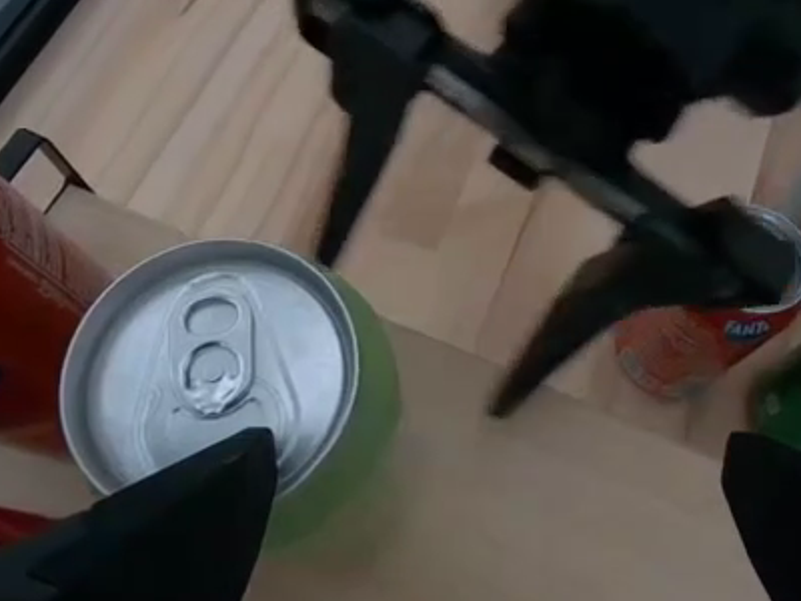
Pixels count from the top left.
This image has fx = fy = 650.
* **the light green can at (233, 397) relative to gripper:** 47 millimeters left; 9 millimeters up; 7 millimeters forward.
